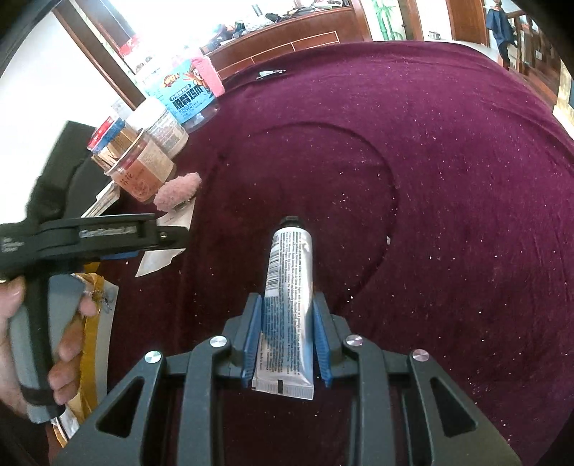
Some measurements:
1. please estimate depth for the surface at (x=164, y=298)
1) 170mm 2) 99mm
1) 170mm
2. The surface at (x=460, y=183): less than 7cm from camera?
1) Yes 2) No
2) No
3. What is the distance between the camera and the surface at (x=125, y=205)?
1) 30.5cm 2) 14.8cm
1) 30.5cm
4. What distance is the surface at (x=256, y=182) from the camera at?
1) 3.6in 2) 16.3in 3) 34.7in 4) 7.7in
4) 7.7in
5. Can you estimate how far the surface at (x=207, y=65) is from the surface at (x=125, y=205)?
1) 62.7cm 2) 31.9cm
2) 31.9cm
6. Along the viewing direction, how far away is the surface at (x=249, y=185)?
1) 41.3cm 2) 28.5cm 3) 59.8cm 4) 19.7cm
4) 19.7cm
